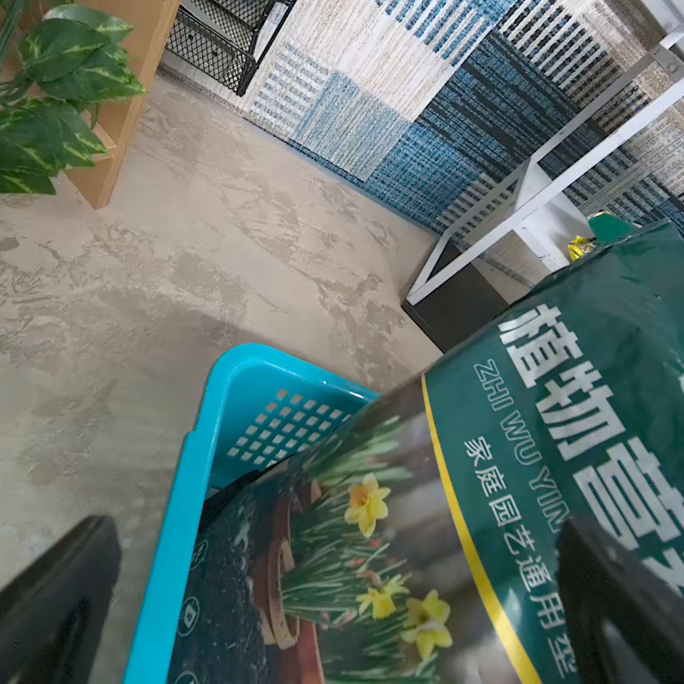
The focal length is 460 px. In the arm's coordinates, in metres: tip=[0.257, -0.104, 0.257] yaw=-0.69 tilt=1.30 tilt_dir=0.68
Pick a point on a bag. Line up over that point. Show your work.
Bag: pixel (633, 404)
Where the gripper would land: (132, 637)
Offset right in the picture ≈ 0.136 m
Offset up in the picture ≈ 0.067 m
Picture right, in the arm's axes = (cos(yaw), sin(yaw)) = (cos(-0.69), sin(-0.69)) = (0.771, -0.637)
Picture up, in the arm's axes = (-sin(yaw), cos(yaw)) = (0.637, 0.771)
Move = offset right × picture right + offset up × picture up = 0.136 × (0.771, -0.637) + 0.067 × (0.637, 0.771) = (0.148, -0.035) m
New position = tip + move = (0.257, -0.104) + (0.148, -0.035) = (0.405, -0.139) m
Length of the move = √(0.148² + (-0.035)²) = 0.152 m
Lined up to begin with (within 0.02 m)? 0.152 ≥ 0.02, so no
